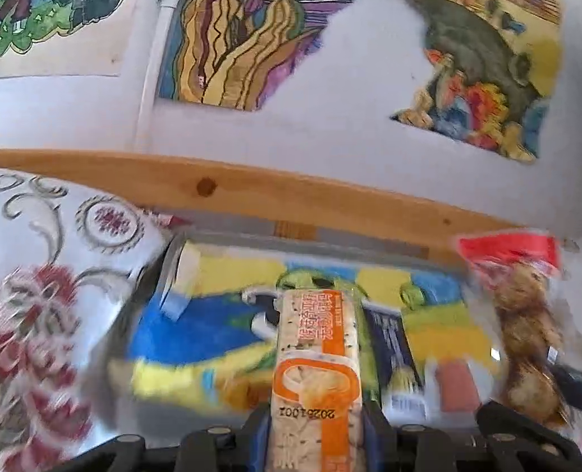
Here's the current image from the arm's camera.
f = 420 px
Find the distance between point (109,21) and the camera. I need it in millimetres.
Maybe 438 mm.
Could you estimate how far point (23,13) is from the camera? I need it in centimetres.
It's roughly 41.3 cm from the lens.
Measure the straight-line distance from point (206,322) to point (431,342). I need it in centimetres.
My estimate is 22.0 cm.
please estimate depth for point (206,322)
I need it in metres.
It's about 0.359 m away.
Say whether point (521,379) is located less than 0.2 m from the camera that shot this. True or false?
true
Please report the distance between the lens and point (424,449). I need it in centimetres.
I'd say 8.2 cm.
